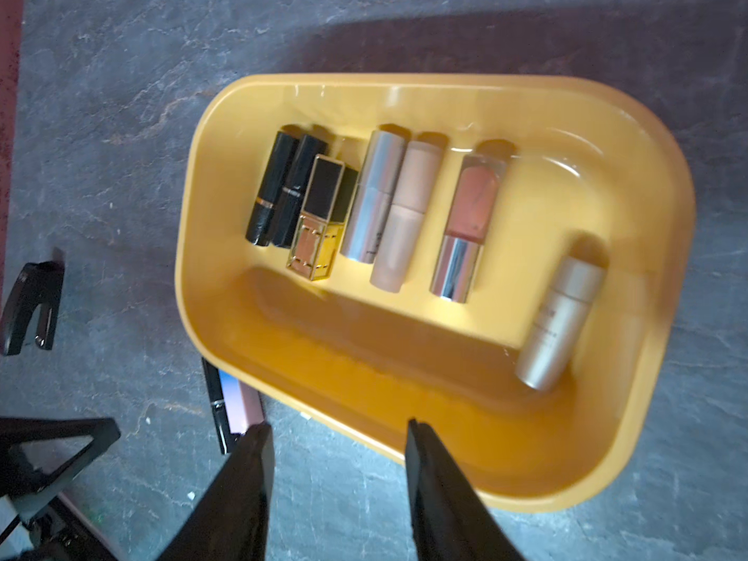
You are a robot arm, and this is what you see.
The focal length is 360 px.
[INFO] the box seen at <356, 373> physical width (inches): 6.4
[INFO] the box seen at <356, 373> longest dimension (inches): 9.6
